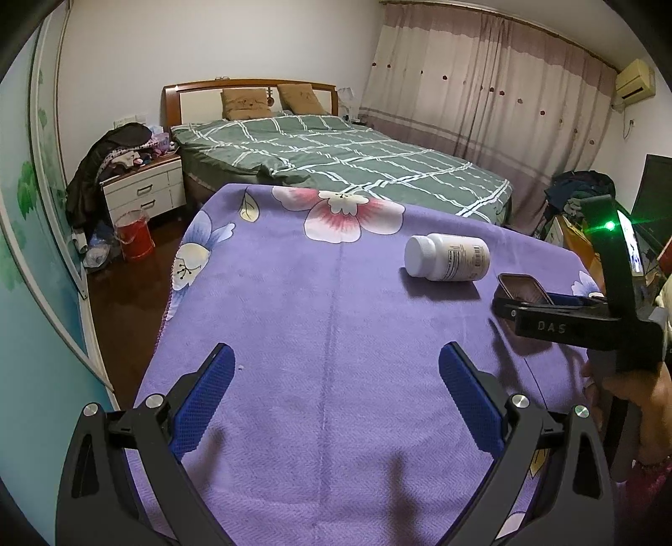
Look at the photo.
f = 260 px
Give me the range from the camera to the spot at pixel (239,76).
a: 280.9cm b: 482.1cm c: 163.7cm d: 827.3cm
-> c: 163.7cm
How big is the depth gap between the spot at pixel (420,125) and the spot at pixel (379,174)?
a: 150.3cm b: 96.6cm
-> a: 150.3cm
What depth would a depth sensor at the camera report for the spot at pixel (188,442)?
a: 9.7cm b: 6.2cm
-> b: 6.2cm
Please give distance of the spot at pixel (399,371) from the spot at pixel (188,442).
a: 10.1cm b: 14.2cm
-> b: 14.2cm
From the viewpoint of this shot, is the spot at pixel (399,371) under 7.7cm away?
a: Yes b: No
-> b: No
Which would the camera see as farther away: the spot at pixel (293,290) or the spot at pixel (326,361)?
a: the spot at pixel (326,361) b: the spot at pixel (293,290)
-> b: the spot at pixel (293,290)
